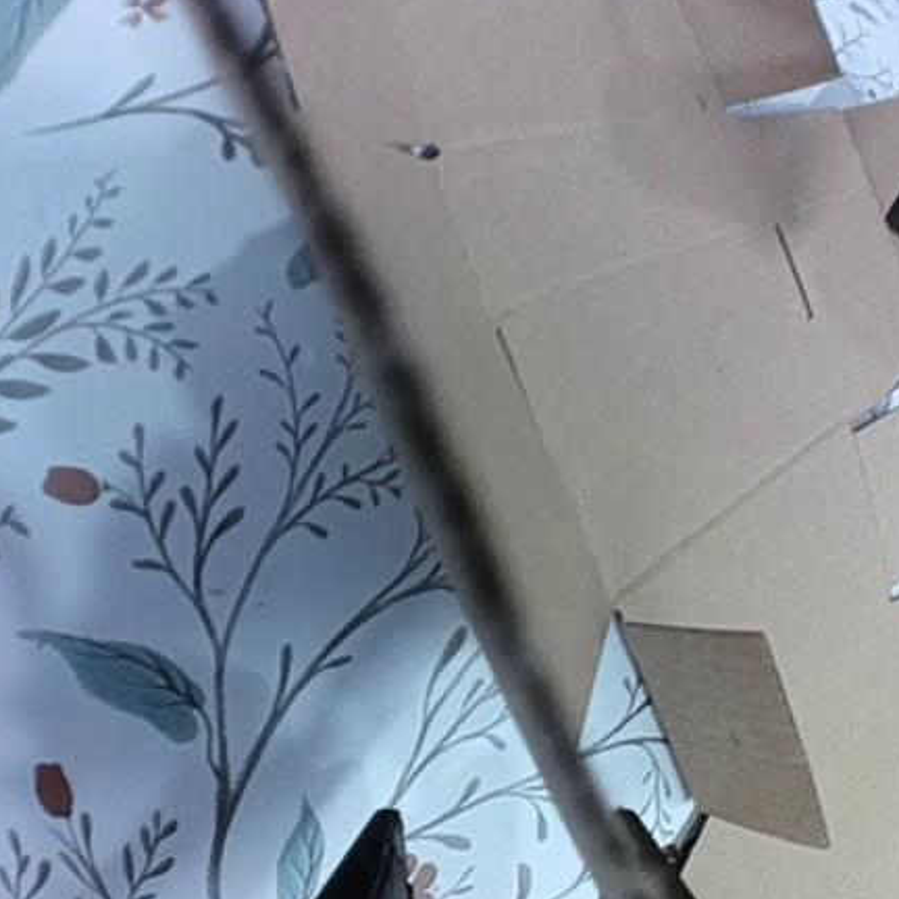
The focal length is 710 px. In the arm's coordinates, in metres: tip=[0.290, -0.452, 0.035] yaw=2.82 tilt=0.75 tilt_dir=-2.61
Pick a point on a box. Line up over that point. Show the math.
Box: at (656, 292)
Going straight down, the gripper lands at: (407, 780)
Offset right in the image ≈ 0.063 m
Offset up in the image ≈ 0.104 m
Image right, in the arm's axes = (cos(yaw), sin(yaw)) = (cos(2.82), sin(2.82)) = (-0.949, 0.316)
Image up, in the arm's axes = (-sin(yaw), cos(yaw)) = (-0.316, -0.949)
Move = offset right · image right + offset up · image up = 0.063 · (-0.949, 0.316) + 0.104 · (-0.316, -0.949) = (-0.093, -0.079) m
Target = tip + move = (0.290, -0.452) + (-0.093, -0.079) = (0.197, -0.531) m
Distance to move = √((-0.093)² + (-0.079)²) = 0.122 m
Lined up before the move (within 0.02 m)? 0.122 ≥ 0.02, so no
